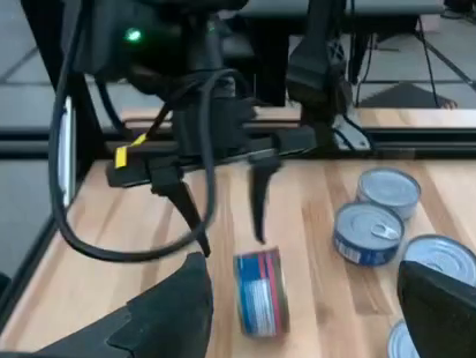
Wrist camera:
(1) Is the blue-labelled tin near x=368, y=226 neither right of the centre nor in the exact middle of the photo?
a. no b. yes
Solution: a
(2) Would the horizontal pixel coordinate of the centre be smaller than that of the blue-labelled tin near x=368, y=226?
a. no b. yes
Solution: b
